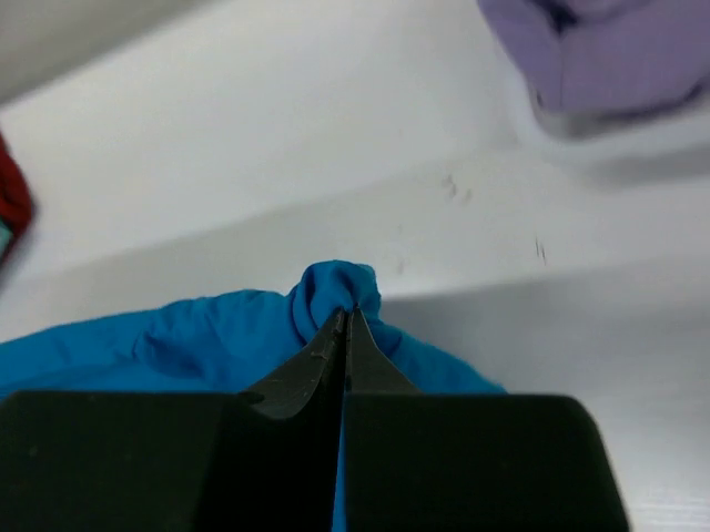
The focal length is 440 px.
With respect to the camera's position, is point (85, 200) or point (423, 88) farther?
point (85, 200)

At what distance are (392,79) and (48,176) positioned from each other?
1.677 ft

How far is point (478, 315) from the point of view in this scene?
372 mm

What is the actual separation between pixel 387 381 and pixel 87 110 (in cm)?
68.7

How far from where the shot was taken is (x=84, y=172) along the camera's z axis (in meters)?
0.582

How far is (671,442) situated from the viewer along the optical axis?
0.311 metres

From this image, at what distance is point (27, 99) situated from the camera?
25.67 inches

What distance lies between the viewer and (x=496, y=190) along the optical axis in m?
0.381

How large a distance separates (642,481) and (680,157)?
24.5cm

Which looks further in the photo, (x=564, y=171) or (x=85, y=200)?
(x=85, y=200)

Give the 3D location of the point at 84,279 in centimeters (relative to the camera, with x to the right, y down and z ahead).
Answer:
(-36.0, 2.2, 55.4)

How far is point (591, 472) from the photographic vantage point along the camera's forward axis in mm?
31

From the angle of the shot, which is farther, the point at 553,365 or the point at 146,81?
the point at 146,81

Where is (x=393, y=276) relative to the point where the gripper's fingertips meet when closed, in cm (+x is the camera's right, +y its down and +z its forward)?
(3.2, -0.6, 25.5)

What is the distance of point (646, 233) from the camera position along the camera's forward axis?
33.4 cm

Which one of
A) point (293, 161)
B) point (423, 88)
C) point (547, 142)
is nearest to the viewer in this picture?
point (547, 142)

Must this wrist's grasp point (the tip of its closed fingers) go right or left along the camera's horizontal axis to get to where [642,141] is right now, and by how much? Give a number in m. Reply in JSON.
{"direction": "right", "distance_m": 0.170}

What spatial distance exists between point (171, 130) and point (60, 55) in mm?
235

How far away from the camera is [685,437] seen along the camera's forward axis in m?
0.309

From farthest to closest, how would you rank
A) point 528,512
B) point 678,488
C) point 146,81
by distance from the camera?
point 146,81 → point 678,488 → point 528,512

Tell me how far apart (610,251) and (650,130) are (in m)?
0.113

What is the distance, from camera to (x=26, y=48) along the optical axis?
58.1cm

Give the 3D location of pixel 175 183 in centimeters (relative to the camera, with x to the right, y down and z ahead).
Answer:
(-22.7, -9.5, 51.9)

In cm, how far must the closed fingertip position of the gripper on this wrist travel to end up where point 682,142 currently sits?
23.2

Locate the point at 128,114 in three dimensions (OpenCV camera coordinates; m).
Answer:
(-0.311, -0.195, 0.567)

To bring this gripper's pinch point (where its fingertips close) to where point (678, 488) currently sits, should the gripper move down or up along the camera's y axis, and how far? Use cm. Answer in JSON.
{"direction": "down", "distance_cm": 14.1}

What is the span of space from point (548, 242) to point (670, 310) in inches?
3.95
